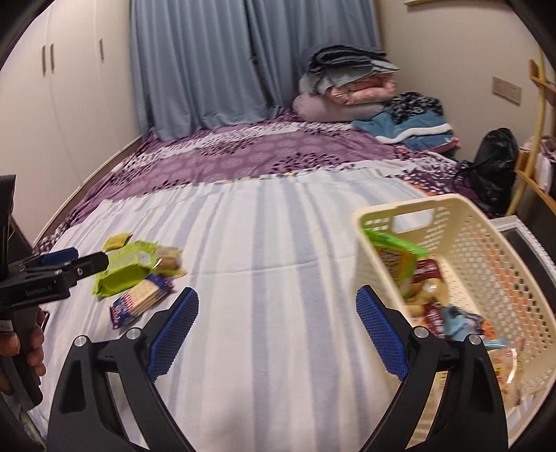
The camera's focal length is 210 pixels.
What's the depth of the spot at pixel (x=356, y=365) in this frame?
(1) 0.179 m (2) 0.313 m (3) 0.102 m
(1) 0.179 m
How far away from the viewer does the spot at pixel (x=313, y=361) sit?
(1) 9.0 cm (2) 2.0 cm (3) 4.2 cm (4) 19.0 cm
(4) 19.0 cm
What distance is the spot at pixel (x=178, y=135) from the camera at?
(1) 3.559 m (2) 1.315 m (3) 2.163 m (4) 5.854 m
(2) 1.315 m
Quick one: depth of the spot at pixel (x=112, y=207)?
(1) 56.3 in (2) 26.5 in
(2) 26.5 in
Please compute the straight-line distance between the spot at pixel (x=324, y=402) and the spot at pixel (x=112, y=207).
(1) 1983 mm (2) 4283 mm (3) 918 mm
(3) 918 mm
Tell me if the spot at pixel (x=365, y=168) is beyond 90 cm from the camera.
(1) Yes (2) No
(2) No
